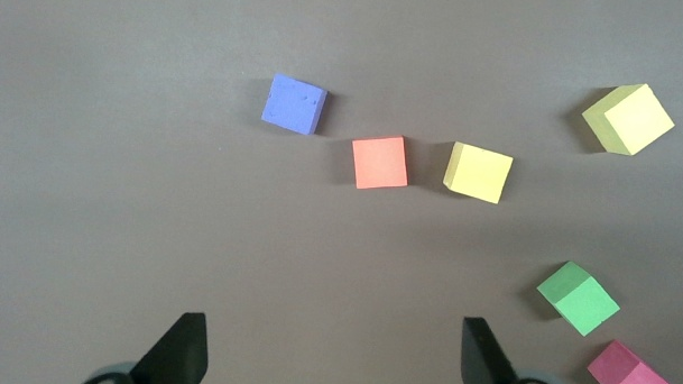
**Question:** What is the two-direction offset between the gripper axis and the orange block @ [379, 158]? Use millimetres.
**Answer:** 31 mm right, 50 mm up

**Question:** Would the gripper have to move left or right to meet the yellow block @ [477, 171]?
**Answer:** Right

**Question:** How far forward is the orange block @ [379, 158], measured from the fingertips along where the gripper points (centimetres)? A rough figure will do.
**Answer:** About 37 cm

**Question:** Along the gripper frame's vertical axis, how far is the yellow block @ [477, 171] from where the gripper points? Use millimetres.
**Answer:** 35 mm up

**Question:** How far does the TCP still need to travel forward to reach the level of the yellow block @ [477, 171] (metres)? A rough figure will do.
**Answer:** About 0.37 m

